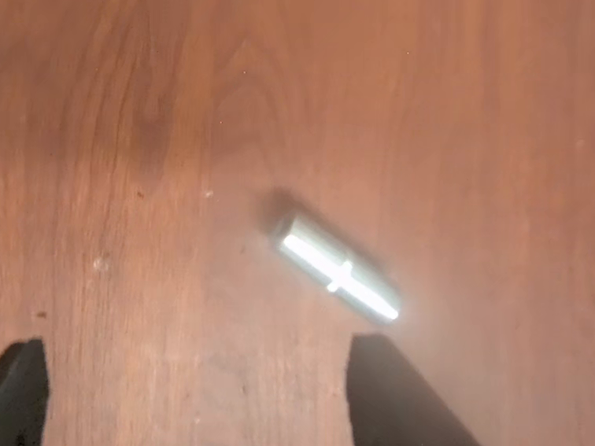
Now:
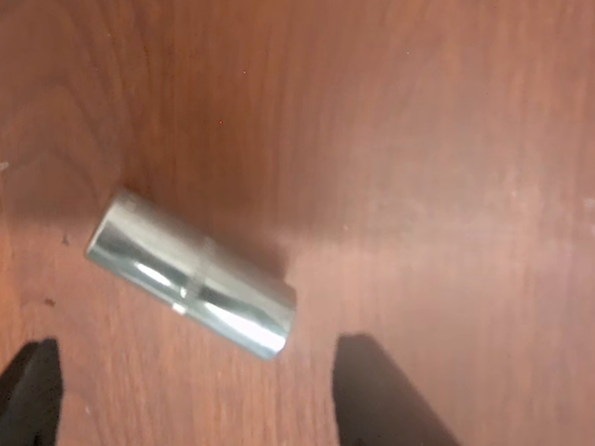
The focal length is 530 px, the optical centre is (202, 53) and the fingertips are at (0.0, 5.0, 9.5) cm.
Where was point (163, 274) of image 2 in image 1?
[323, 268]
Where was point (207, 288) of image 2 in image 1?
[352, 276]
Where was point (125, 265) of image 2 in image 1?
[301, 259]
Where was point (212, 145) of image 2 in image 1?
[344, 188]
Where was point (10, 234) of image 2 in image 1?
[206, 244]
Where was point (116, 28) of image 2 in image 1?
[292, 110]
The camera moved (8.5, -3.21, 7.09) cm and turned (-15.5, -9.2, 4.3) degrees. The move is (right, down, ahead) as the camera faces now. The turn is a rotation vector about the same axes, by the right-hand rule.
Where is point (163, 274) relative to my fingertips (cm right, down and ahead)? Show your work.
Same point in image 1: (323, 268)
Lens distortion: small
Corrected for the turn = (323, 268) rotated by (15.5, 9.2, -4.3) degrees = (416, 108)
Disparity in x = 416 − 163 = 253 px
Pixels from centre = 416 − 202 = 214 px
Depth = (focal length × move right − pixels from centre × move ahead) / disparity = (530 × 8.5 − 214 × 7.09) / 253 = (4505 − 1517.26) / 253 = 2987.74 / 253 = 11.8 cm
Right of the camera ≈ -0.9 cm
Down from the camera ≈ 4.6 cm
Offset = (right, down, depth) − fingertips = (-0.9, 4.6, 11.8) − (0.0, 5.0, 9.5) = (-0.9, -0.4, 2.3) cm
Between the fingers? no
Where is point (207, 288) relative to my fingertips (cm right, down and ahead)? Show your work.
Same point in image 1: (352, 276)
Lens distortion: small
Corrected for the turn = (352, 276) rotated by (15.5, 9.2, -4.3) degrees = (446, 115)
Disparity in x = 446 − 207 = 239 px
Pixels from centre = 446 − 202 = 244 px
Depth = (focal length × move right − pixels from centre × move ahead) / disparity = (530 × 8.5 − 244 × 7.09) / 239 = (4505 − 1729.96) / 239 = 2775.04 / 239 = 11.6 cm
Right of the camera ≈ 0.1 cm
Down from the camera ≈ 4.8 cm
Offset = (right, down, depth) − fingertips = (0.1, 4.8, 11.6) − (0.0, 5.0, 9.5) = (0.1, -0.2, 2.1) cm
Between the fingers? no
